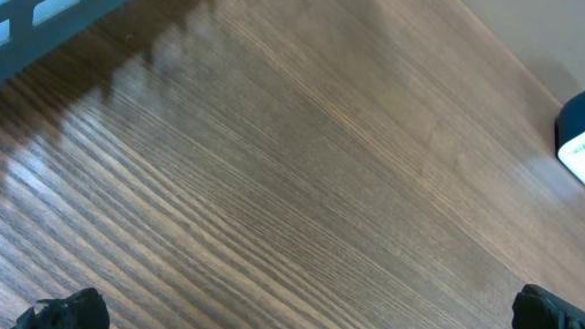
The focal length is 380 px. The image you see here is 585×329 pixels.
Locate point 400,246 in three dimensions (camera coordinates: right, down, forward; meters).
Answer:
(0.080, 0.060, 0.267)

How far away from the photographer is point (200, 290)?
0.190 m

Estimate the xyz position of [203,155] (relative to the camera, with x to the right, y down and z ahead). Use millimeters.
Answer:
(-52, -5, 224)

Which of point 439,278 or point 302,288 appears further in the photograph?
point 439,278

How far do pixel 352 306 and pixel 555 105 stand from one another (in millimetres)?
523

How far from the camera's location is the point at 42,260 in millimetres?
166

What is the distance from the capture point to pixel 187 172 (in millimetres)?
215

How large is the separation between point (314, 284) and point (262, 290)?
34 mm

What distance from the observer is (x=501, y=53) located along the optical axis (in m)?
0.527

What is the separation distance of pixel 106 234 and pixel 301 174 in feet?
0.396

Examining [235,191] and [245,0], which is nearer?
[235,191]

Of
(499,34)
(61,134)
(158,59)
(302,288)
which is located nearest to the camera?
(61,134)

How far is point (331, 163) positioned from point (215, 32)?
12.4cm

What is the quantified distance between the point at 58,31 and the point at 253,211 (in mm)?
134

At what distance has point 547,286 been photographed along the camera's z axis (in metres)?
0.336

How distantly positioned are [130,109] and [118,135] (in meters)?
0.019

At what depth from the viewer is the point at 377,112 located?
0.323m

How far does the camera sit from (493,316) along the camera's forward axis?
0.926 ft

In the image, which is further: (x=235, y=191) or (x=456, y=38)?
(x=456, y=38)

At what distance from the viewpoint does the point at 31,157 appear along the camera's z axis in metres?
0.182

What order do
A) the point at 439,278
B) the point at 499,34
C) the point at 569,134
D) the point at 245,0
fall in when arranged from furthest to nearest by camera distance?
the point at 499,34 > the point at 569,134 > the point at 245,0 > the point at 439,278

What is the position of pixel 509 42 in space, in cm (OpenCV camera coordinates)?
(33.2, -18.7, 55.2)

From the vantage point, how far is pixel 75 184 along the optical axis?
7.31 inches
